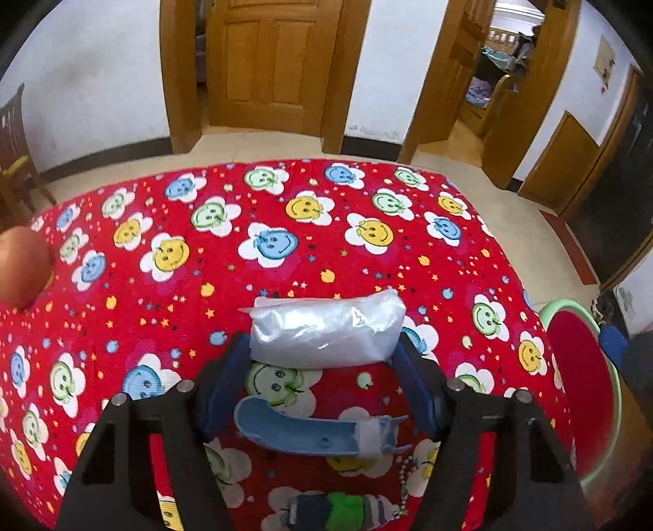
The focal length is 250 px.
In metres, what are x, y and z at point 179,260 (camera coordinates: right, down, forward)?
(-0.093, -0.006, 0.144)

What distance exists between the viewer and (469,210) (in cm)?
22.6

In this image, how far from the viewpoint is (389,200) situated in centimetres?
20.9

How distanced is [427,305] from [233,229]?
0.140 metres

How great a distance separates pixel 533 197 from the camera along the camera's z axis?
1.536m

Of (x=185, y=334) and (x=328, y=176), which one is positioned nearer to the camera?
(x=185, y=334)

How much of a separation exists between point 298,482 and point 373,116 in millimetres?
1416

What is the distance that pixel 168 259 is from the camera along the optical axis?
14.3 centimetres

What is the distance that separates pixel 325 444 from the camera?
0.295 ft

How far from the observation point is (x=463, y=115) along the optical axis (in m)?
2.388

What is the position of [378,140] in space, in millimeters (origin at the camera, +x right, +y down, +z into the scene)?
(306, -728, 1251)

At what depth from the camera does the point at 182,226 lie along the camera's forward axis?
160 millimetres

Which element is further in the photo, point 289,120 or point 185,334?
point 289,120

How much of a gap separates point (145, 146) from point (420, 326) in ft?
5.482

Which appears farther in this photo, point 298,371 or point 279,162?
point 279,162

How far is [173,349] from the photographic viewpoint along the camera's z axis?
112mm

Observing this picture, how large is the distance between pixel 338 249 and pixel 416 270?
0.184ft
